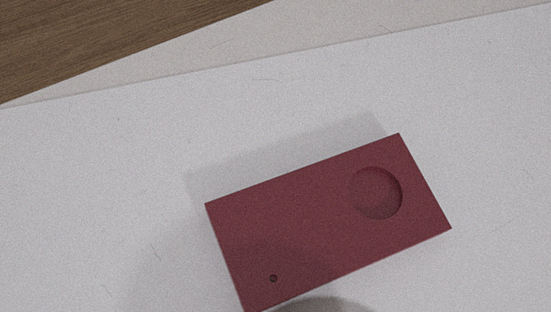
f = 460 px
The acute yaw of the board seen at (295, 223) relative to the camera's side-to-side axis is 23 deg.
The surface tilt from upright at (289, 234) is 90 deg.
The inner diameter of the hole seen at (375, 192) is 3.2 centimetres.
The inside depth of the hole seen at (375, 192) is 0.5 centimetres.
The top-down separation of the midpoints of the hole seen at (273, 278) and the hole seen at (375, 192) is 7.5 centimetres.
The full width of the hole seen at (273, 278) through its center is 0.4 centimetres.
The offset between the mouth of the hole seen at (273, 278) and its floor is 0.5 centimetres.
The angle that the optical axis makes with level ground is 67 deg.
